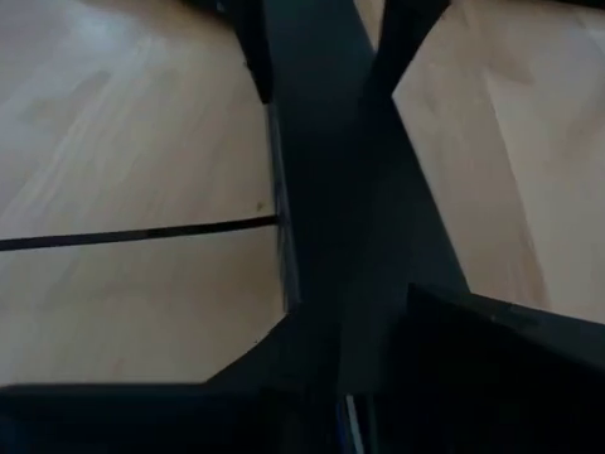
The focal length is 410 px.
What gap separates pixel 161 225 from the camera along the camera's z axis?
0.655ft

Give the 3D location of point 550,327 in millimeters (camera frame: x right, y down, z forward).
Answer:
(39, 16, 60)

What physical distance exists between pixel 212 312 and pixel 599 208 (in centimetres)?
22.4

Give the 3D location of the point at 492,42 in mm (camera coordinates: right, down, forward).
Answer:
(170, -165, 350)

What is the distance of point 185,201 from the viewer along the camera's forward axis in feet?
0.690

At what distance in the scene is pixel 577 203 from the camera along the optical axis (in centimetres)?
22.7

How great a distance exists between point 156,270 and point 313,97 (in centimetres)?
10.0

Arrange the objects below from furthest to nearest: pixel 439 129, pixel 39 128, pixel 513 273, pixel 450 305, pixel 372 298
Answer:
pixel 439 129 > pixel 39 128 > pixel 513 273 > pixel 372 298 > pixel 450 305

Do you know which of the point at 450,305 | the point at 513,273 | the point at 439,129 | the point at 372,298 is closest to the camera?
the point at 450,305

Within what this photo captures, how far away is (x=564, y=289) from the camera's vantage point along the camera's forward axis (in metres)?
0.188

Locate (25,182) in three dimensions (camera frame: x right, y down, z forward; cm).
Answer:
(-13.5, -2.2, 21.1)

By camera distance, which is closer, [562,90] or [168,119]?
[168,119]

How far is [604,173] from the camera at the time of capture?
24.7 cm

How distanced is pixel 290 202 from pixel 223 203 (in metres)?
0.083

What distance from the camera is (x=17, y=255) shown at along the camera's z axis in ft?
0.606

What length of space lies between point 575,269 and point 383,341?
15.0cm

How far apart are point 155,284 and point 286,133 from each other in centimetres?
8.5

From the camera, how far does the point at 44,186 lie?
21.0 centimetres

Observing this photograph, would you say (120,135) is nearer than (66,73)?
Yes

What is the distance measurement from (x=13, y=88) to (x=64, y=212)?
0.362 ft

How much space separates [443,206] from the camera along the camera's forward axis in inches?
8.60

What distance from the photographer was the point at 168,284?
0.180m
